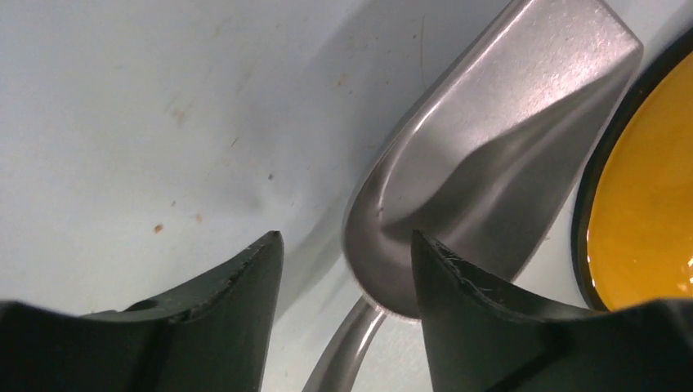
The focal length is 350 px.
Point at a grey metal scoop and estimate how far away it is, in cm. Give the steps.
Pixel: (490, 131)
Edges: (383, 153), (538, 246)
Apparent span = sqrt((538 - 383)**2 + (246 - 153)**2) = 181 px
Actual span ~ 7.3 cm
Distance = focal length * actual span / apparent span = 350 * 7.3 / 181 = 14.1 cm
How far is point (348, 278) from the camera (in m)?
0.182
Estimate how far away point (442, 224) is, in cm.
15.7
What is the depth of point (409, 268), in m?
0.154
